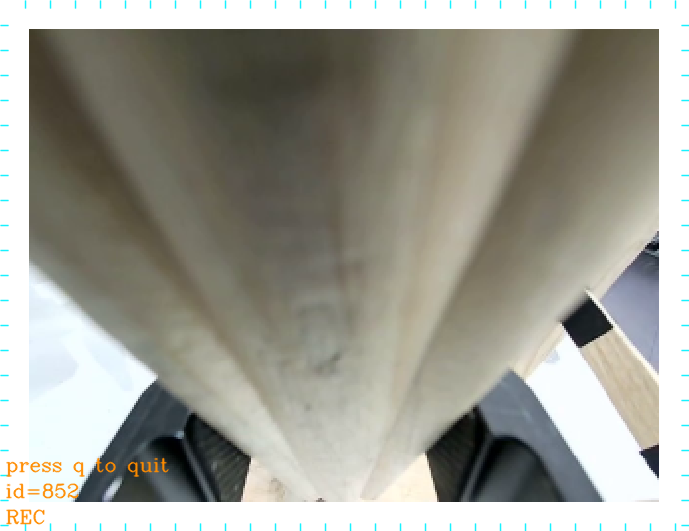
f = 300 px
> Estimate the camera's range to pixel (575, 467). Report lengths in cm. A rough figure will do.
5cm
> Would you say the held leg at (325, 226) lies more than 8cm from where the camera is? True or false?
False
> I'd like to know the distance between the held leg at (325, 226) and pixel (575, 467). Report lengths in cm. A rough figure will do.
5cm
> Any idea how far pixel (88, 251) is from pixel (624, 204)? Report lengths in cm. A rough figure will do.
8cm
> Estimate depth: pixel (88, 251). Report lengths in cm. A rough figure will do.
4cm
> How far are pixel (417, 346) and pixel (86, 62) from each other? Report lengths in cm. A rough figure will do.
6cm
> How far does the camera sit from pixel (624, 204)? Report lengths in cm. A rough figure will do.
4cm
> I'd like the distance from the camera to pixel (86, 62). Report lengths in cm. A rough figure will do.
3cm
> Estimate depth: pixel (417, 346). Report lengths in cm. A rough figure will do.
5cm
